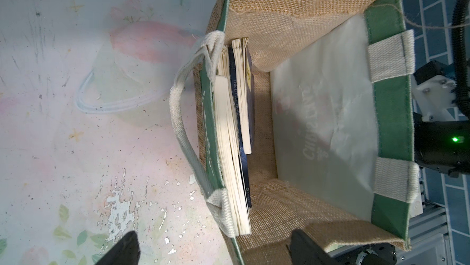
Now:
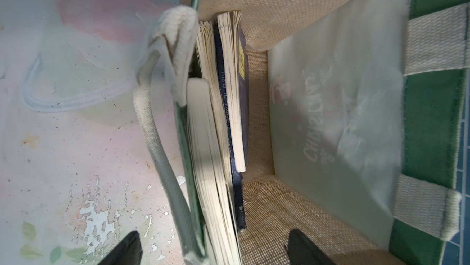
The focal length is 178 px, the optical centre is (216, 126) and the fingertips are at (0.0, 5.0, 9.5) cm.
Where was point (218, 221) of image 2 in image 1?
[231, 176]
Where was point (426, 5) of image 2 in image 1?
[378, 35]
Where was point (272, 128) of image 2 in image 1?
[275, 136]
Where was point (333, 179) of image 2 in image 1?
[328, 171]
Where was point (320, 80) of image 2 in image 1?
[313, 91]
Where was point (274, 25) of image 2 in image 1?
[273, 49]
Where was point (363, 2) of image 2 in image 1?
[338, 34]
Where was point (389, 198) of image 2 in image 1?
[370, 178]
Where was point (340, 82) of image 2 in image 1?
[329, 91]
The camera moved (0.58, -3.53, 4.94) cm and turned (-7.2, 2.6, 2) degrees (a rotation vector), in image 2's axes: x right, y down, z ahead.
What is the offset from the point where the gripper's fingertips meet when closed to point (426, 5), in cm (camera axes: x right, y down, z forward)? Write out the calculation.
In image 1: (378, 35)
Lens distortion: small
Corrected for the turn = (378, 35) rotated by (7.2, -2.6, -2) degrees = (372, 3)
Shift in x = 372 - 426 = -54 px
Pixels from centre = 372 - 216 = 156 px
Depth = (focal length * move right - pixels from centre * move ahead) / shift = (178 * 0.58 - 156 * 4.94) / (-54) = (103.24 - 770.64) / (-54) = -667.4 / (-54) = 12.4 cm
Right of the camera ≈ 14.7 cm
Down from the camera ≈ -7.9 cm
From the fingertips = (right, down, depth) - fingertips = (14.7, -7.9, 12.4) - (0.0, 5.0, 9.5) = (14.7, -12.9, 2.9) cm
Between the fingers? no
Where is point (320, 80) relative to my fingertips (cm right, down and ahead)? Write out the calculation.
In image 1: (313, 91)
Lens distortion: small
Corrected for the turn = (313, 91) rotated by (7.2, -2.6, -2) degrees = (304, 65)
Shift in x = 304 - 320 = -16 px
Pixels from centre = 304 - 216 = 88 px
Depth = (focal length * move right - pixels from centre * move ahead) / shift = (178 * 0.58 - 88 * 4.94) / (-16) = (103.24 - 434.72) / (-16) = -331.48 / (-16) = 20.7 cm
Right of the camera ≈ 12.1 cm
Down from the camera ≈ -5.1 cm
From the fingertips = (right, down, depth) - fingertips = (12.1, -5.1, 20.7) - (0.0, 5.0, 9.5) = (12.1, -10.1, 11.2) cm
Between the fingers? no
